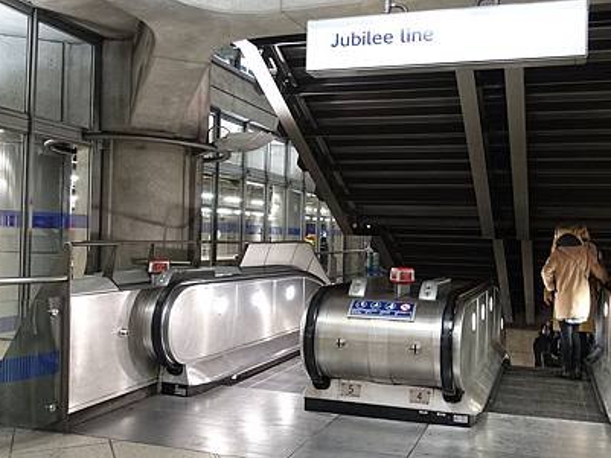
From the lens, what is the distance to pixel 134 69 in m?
9.00

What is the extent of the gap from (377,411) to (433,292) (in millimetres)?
1167

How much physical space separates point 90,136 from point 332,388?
5452 millimetres

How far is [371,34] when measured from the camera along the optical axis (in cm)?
420

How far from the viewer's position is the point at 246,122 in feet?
46.4

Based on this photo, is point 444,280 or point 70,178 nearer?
point 444,280

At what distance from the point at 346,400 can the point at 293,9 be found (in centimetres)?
370

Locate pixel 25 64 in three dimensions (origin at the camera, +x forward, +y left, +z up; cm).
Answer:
(827, 352, 208)

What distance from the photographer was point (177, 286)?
20.8ft

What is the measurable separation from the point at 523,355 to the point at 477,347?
7.99 meters

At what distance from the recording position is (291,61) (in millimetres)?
7835

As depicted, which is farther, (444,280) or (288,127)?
(288,127)

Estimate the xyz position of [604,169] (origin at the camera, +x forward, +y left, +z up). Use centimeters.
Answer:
(834, -413, 82)

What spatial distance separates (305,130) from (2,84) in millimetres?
3771

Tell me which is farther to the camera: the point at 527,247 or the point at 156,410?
the point at 527,247

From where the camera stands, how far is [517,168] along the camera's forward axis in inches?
323

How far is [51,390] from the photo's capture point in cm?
510

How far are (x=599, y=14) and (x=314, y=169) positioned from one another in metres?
4.66

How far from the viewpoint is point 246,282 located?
24.7 ft

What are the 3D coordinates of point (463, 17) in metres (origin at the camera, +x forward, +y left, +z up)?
(3.93, -1.01, 1.35)

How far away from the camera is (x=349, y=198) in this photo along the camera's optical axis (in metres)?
10.5

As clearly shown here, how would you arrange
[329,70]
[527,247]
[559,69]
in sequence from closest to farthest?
[329,70], [559,69], [527,247]

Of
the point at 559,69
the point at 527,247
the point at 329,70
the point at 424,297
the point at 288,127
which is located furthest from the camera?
the point at 527,247
